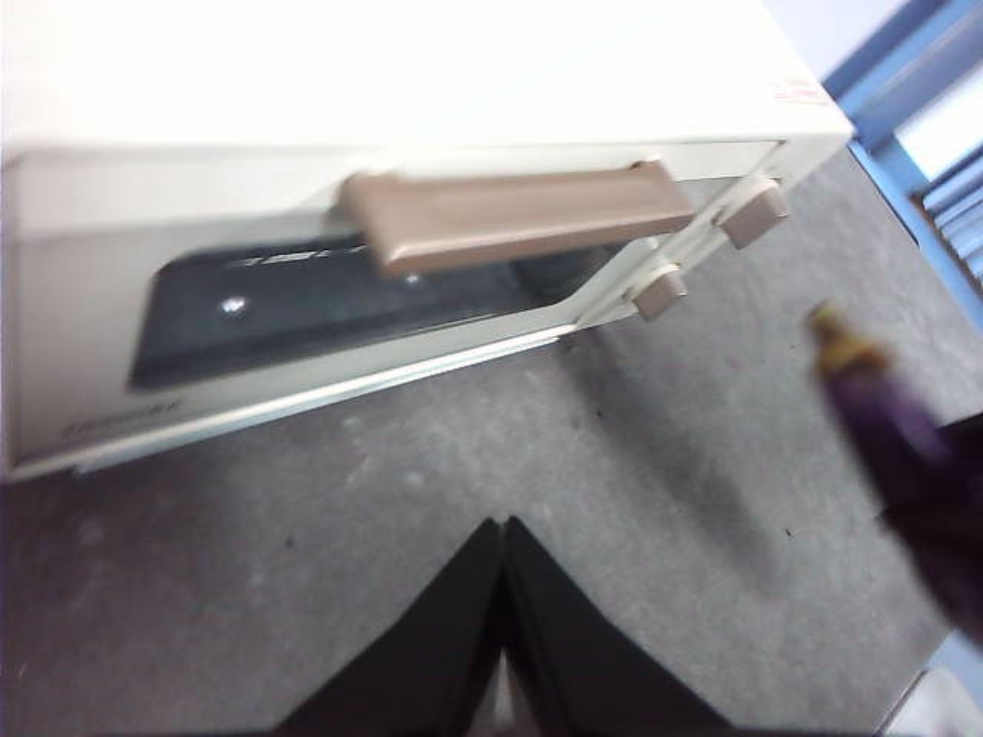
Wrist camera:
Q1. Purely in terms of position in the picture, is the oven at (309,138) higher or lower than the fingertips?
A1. higher

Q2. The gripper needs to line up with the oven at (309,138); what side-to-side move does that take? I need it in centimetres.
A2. left: 4.7

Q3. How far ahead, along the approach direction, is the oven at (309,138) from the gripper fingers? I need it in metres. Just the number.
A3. 0.069

